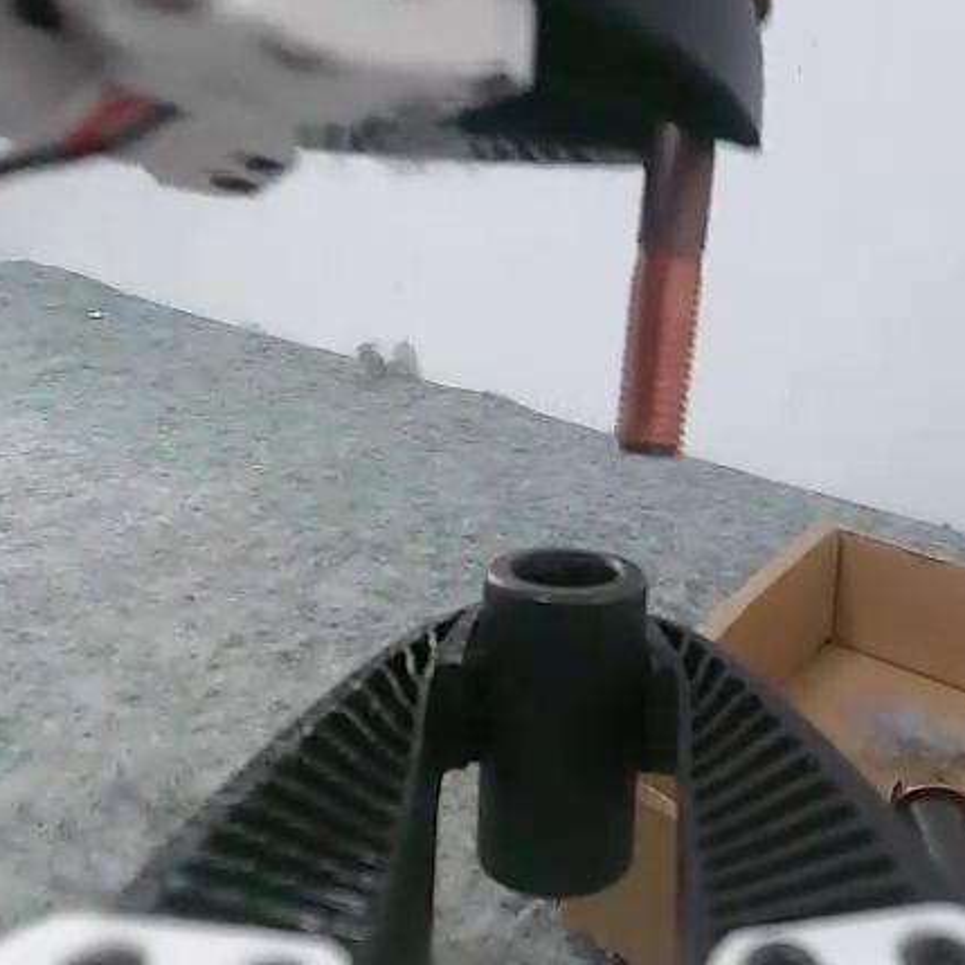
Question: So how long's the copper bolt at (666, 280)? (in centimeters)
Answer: 4.0

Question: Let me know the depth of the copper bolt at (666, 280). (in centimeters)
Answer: 12.9

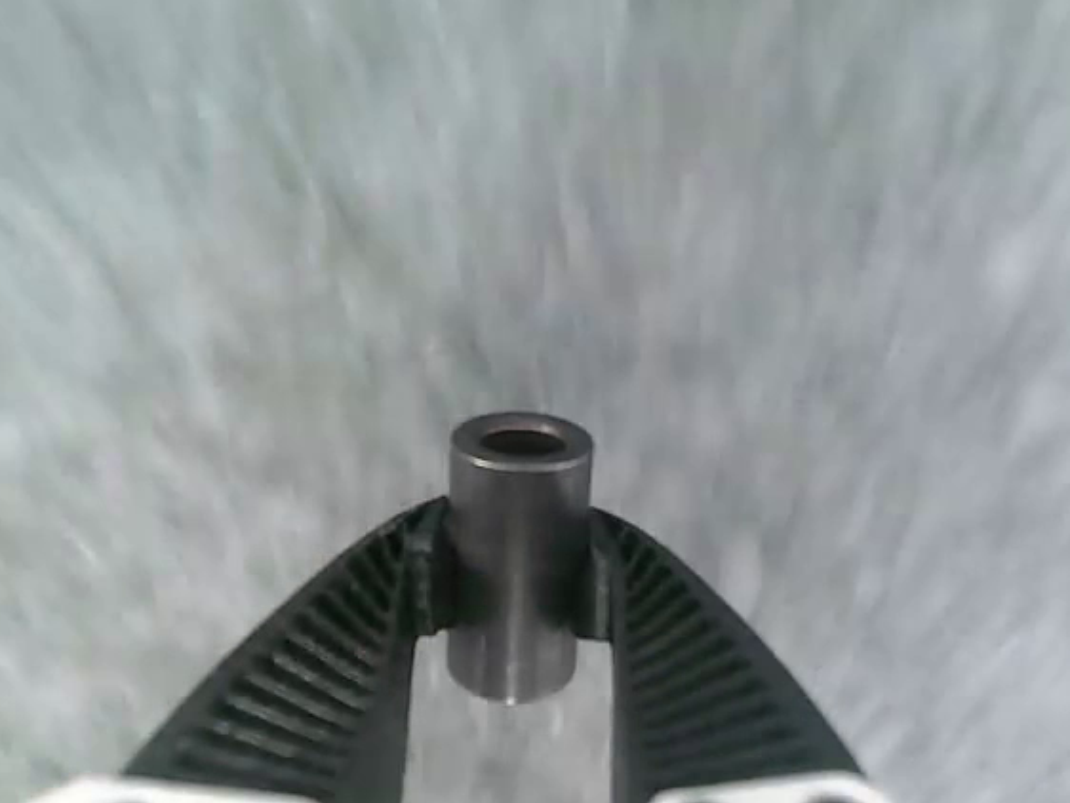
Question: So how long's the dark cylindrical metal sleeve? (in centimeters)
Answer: 3.8

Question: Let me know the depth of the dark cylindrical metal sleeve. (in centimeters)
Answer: 10.4

